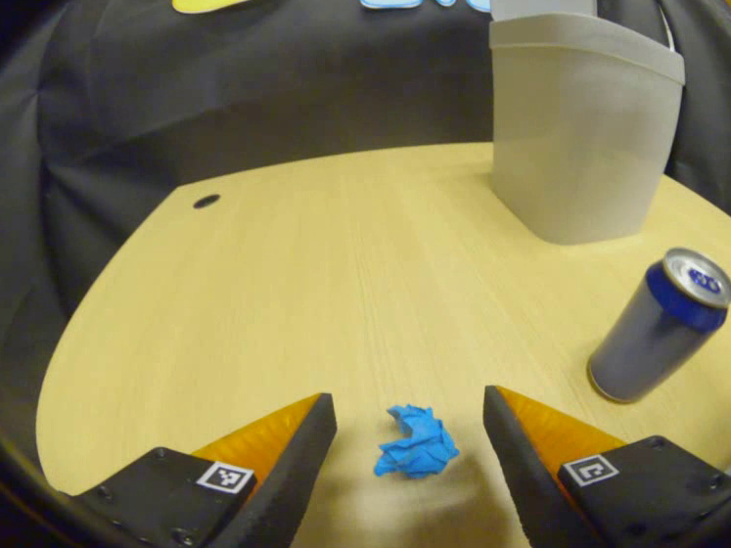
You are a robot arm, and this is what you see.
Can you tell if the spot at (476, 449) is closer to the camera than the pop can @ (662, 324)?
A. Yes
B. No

B

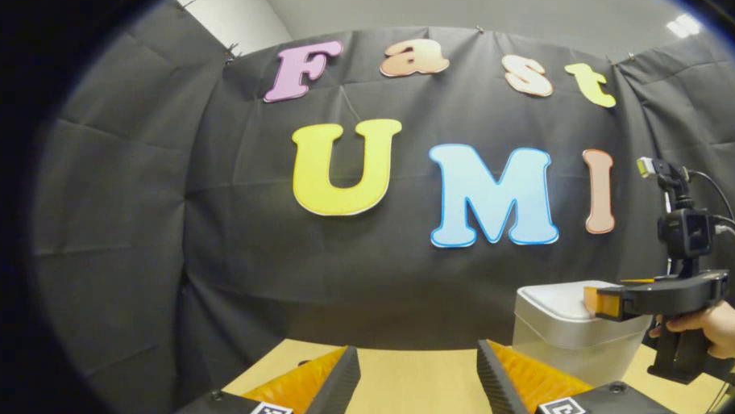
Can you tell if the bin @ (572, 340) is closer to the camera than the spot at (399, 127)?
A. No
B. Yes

B

